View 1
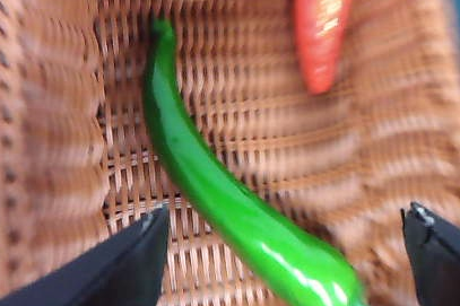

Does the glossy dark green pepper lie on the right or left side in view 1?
right
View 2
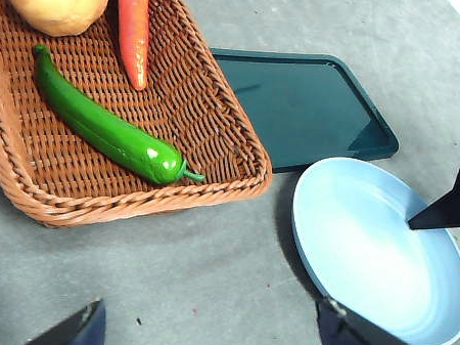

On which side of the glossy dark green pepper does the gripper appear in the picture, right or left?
right
